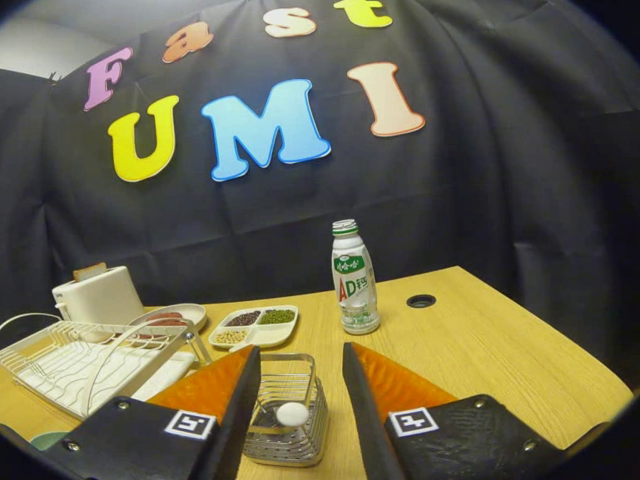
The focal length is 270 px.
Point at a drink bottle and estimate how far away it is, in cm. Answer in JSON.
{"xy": [354, 279], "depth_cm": 37.3}
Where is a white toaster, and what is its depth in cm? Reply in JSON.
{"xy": [98, 294], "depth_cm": 47.6}
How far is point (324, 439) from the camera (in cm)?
18.2
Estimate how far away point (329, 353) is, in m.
0.354
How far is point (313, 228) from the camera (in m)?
0.717
